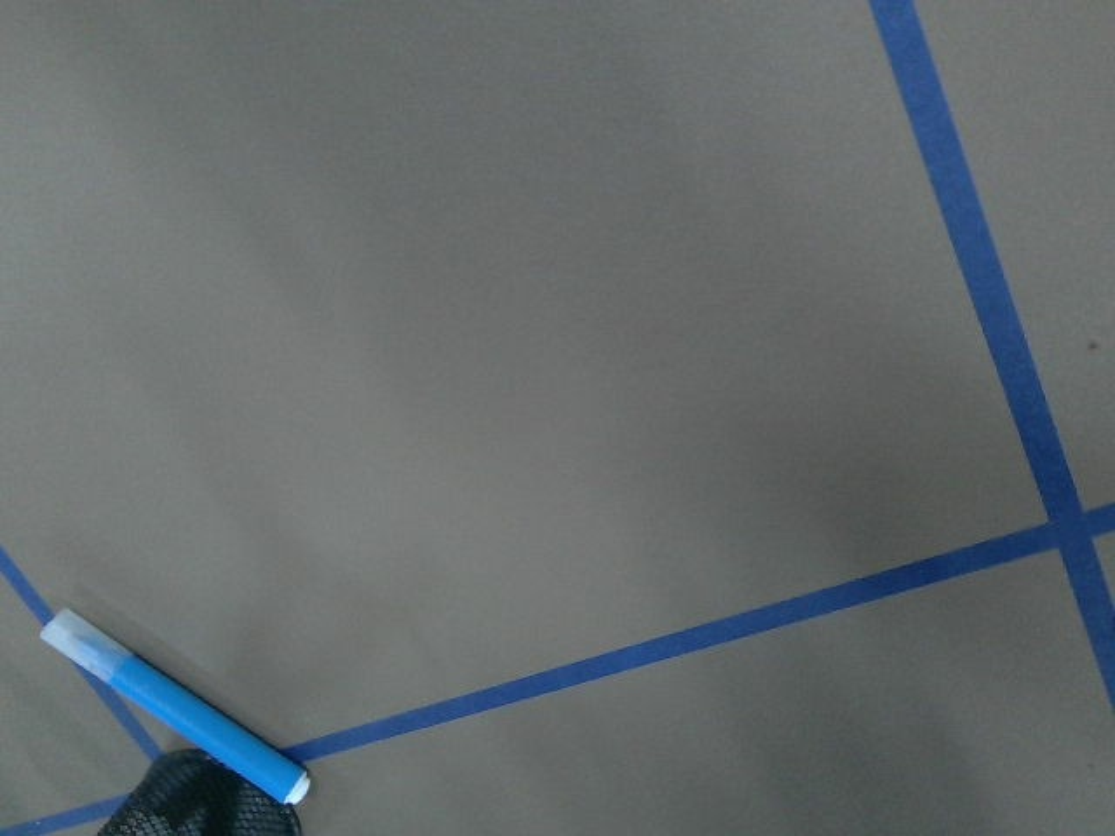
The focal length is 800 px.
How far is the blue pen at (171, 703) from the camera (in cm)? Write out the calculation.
Actual span ≈ 13.2 cm
Opposite edges: (51, 622), (304, 793)
Apparent span = √((304 - 51)² + (793 - 622)²) = 305 px
Distance from the camera = focal length × actual span / apparent span = 800 × 13.2 / 305 = 34.6 cm
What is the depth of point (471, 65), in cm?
23.9
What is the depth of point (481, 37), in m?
0.235
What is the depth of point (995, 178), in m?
0.222
